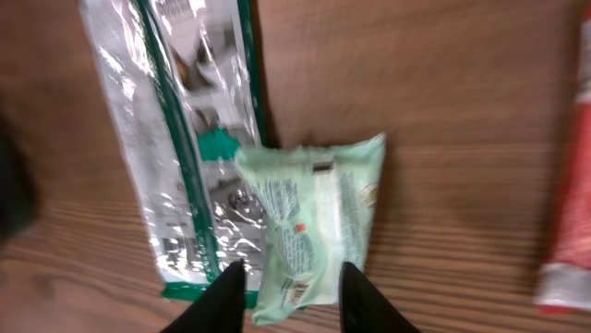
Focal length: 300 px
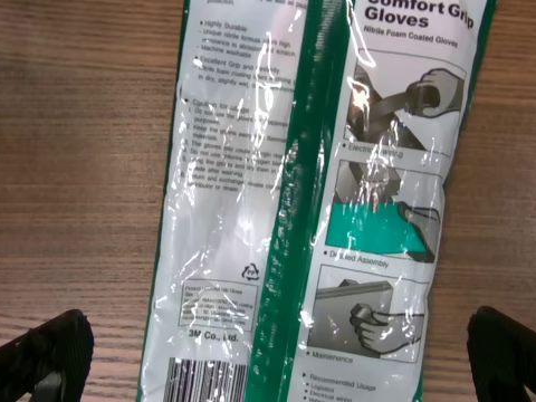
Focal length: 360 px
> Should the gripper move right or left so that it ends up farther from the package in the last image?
left
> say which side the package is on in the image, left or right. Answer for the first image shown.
left
